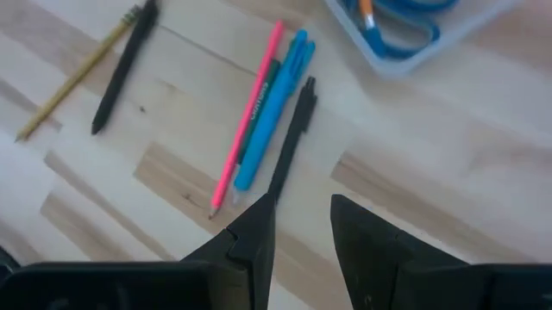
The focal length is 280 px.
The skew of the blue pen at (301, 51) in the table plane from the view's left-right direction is 64°.
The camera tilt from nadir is 15°.
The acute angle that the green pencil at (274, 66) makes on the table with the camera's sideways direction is 69°.
